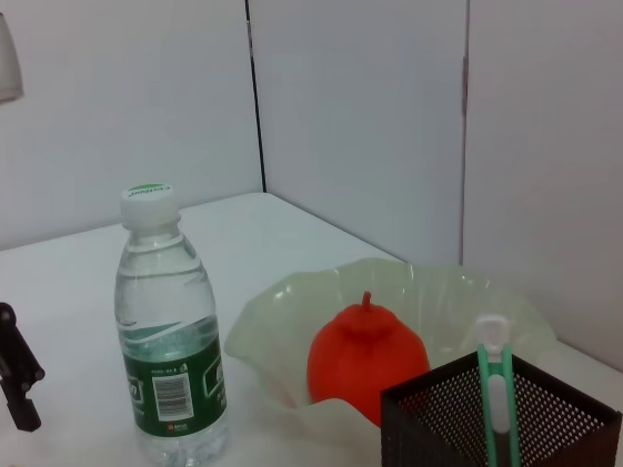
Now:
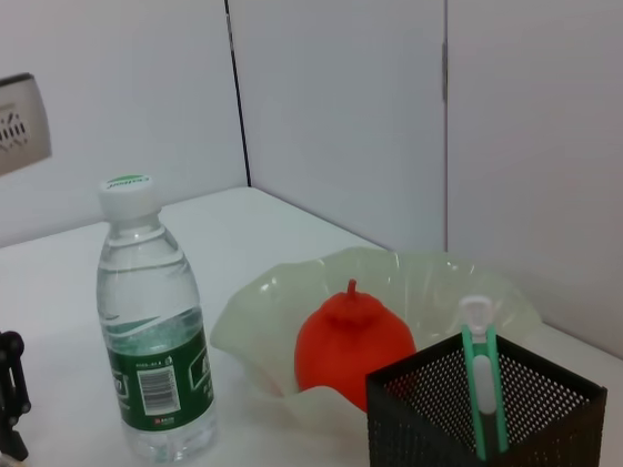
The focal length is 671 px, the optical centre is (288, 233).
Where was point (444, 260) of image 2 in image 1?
[459, 273]
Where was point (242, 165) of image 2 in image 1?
[258, 171]
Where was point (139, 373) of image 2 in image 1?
[154, 379]
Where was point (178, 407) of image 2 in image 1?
[191, 414]
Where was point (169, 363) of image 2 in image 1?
[184, 370]
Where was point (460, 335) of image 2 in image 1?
[475, 354]
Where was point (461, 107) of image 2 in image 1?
[480, 121]
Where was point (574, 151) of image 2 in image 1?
[594, 169]
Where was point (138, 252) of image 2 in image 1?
[156, 259]
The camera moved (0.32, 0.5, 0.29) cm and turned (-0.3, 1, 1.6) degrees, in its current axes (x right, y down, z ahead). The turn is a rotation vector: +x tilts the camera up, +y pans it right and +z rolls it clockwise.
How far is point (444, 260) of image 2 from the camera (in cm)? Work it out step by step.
Same point in image 1: (459, 273)
Lens distortion: small
With the camera's turn undone = (459, 273) rotated by (0.3, -1, -1.6) degrees = (448, 265)
Disparity in y = 265 - 260 = 5 px, too small to triangulate
Estimated depth ~ 53.1 cm
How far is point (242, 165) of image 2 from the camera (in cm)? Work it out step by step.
Same point in image 1: (258, 171)
Lens distortion: small
With the camera's turn undone = (258, 171) rotated by (0.3, -1, -1.6) degrees = (244, 168)
Disparity in y = 168 - 165 = 3 px, too small to triangulate
Estimated depth ~ 94.0 cm
